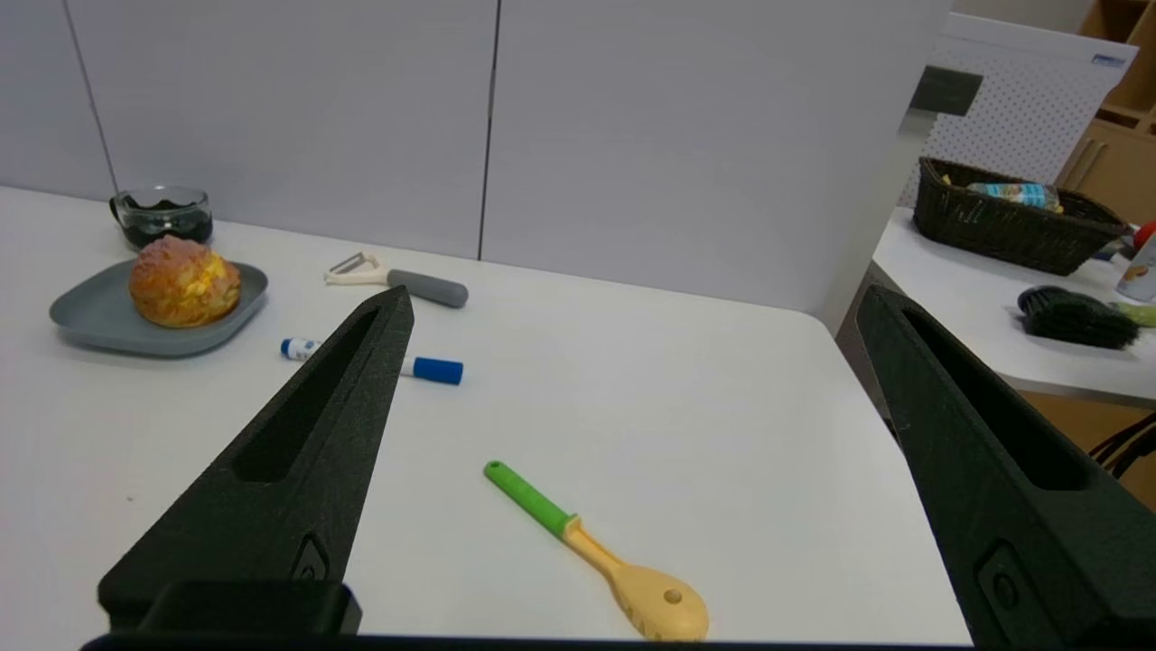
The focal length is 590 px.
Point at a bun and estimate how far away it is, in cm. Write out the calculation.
Location: (182, 278)
Edges: (169, 326), (200, 245)
Size in the image = sqrt((200 - 169)**2 + (326 - 245)**2) = 87 px
Real size ~ 7.0 cm
Depth = focal length * real size / size in the image = 590 * 7.0 / 87 = 47.5 cm
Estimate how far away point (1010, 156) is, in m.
1.449
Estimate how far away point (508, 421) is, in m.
0.450
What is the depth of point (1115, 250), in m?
1.076
